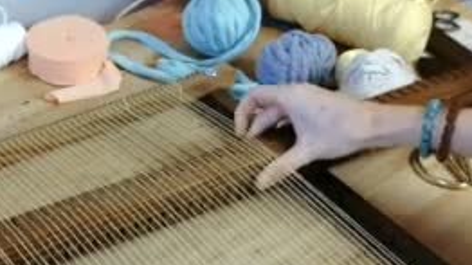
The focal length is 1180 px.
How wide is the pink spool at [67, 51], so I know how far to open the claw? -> About 0.077 m
